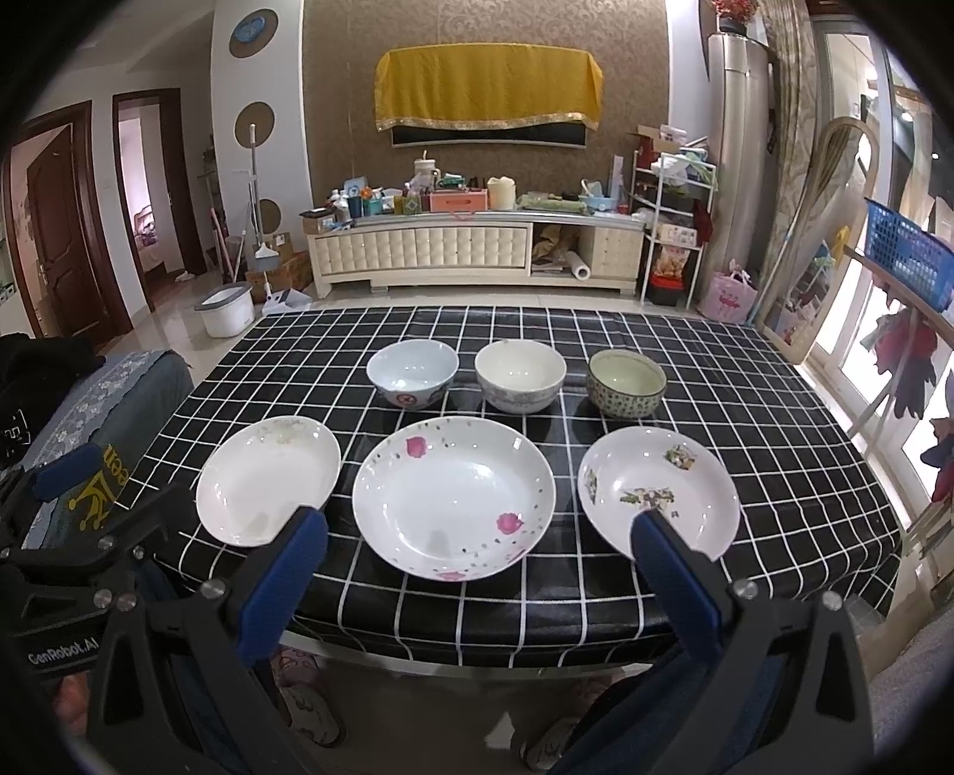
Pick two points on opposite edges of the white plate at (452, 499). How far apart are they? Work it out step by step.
Physical size ~ 18.2 cm
Edge pixels: (352, 498), (554, 498)
Size in the image = 554 - 352 = 202 px
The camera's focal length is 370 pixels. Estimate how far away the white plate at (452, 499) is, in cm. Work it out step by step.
Distance = focal length * physical size / size in the image = 370 * 18.2 / 202 = 33.3 cm
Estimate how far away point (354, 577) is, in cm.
27.9
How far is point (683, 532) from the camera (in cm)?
29.8
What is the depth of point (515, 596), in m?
0.269
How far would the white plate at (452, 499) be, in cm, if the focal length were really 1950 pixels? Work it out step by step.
Distance = focal length * physical size / size in the image = 1950 * 18.2 / 202 = 175.7 cm
